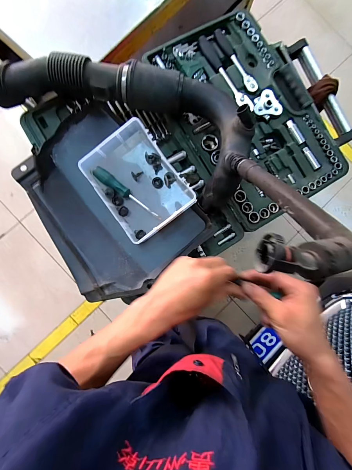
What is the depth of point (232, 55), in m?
0.62
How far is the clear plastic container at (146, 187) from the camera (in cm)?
53.0
